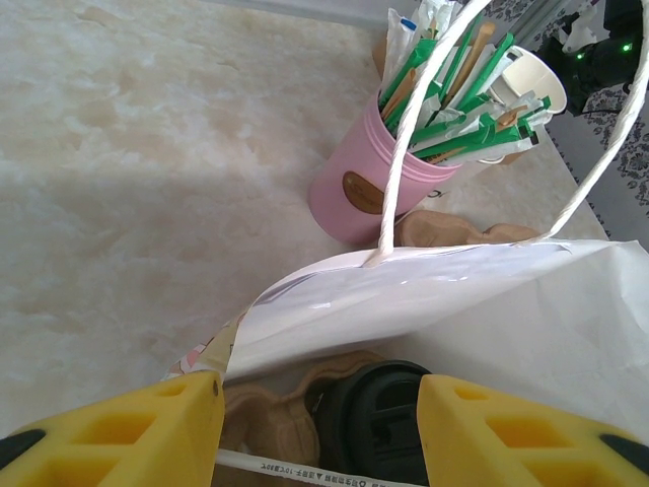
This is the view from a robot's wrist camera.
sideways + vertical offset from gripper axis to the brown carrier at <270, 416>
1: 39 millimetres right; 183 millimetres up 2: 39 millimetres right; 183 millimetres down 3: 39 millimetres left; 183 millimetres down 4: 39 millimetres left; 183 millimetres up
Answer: 3
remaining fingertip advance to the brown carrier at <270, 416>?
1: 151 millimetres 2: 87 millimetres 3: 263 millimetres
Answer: 1
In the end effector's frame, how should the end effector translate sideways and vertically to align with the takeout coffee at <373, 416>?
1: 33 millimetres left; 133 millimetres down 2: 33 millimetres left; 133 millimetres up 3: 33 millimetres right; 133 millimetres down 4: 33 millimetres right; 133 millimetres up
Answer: 3
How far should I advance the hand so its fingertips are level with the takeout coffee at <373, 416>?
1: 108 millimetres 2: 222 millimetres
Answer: 1
